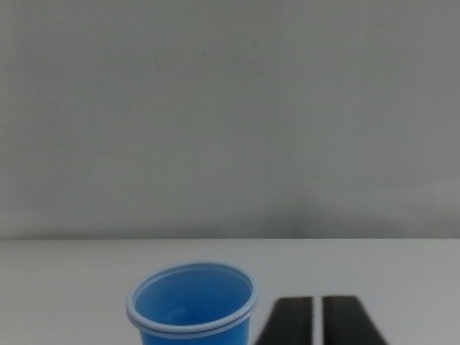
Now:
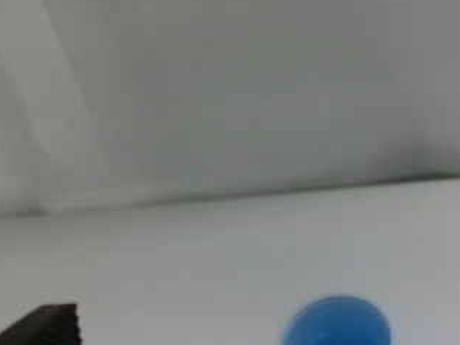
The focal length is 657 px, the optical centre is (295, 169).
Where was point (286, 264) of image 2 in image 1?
hidden
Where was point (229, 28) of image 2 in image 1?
[136, 49]
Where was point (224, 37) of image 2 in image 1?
[131, 57]
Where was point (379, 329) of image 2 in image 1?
[241, 290]
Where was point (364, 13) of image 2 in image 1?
[263, 56]
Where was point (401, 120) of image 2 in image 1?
[288, 173]
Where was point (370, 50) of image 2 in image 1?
[265, 93]
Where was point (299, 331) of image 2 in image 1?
[156, 291]
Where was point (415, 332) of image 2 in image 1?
out of view
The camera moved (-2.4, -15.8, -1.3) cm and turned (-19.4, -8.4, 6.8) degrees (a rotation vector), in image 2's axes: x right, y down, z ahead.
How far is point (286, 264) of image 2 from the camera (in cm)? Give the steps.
Same point in image 1: hidden, so can't triangulate
Estimated depth ≈ 55.0 cm
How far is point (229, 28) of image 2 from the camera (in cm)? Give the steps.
Same point in image 1: (136, 49)
Lens distortion: small
With the camera's turn undone = (136, 49) rotated by (19.4, 8.4, -6.8) degrees = (194, -182)
Disparity in y = -182 − 28 = -210 px
Pixels from centre = -182 − 169 = -351 px
Depth = (focal length × move down − pixels from centre × move ahead) ÷ disparity = (657 × (-15.8) − (-351) × (-1.3)) ÷ (-210) = (-10380.6 − 456.3) ÷ (-210) = -10836.9 ÷ (-210) = 51.6 cm
